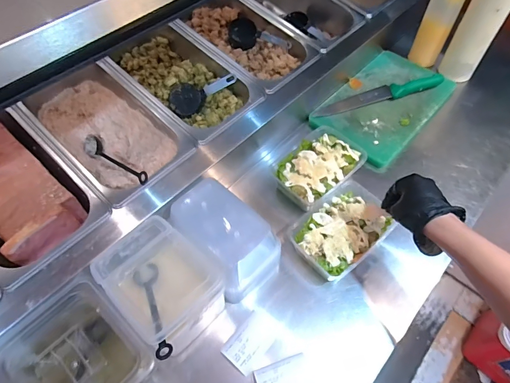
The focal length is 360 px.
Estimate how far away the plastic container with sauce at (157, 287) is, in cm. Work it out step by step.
Edges: (123, 236), (201, 333)
Physical span ≈ 18.2 cm
Span in the image = √((201 − 123)² + (333 − 236)²) = 124 px
Depth = focal length × physical span / span in the image = 360 × 18.2 / 124 = 52.8 cm
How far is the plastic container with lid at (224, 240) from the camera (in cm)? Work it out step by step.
Edges: (193, 186), (264, 283)
Physical span ≈ 18.9 cm
Span in the image = √((264 − 193)² + (283 − 186)²) = 120 px
Depth = focal length × physical span / span in the image = 360 × 18.9 / 120 = 56.7 cm
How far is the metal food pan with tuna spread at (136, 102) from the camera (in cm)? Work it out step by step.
Edges: (59, 80), (160, 179)
Physical span ≈ 25.2 cm
Span in the image = √((160 − 59)² + (179 − 80)²) = 141 px
Depth = focal length × physical span / span in the image = 360 × 25.2 / 141 = 64.3 cm
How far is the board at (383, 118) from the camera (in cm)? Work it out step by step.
Edges: (445, 78), (368, 163)
Physical span ≈ 26.0 cm
Span in the image = √((445 − 368)² + (163 − 78)²) = 115 px
Depth = focal length × physical span / span in the image = 360 × 26.0 / 115 = 81.4 cm
